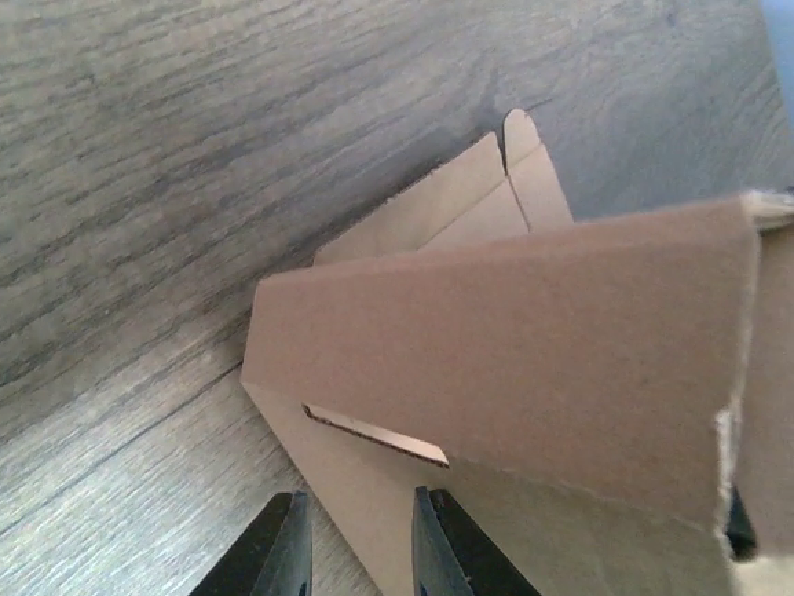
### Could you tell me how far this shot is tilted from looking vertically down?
39°

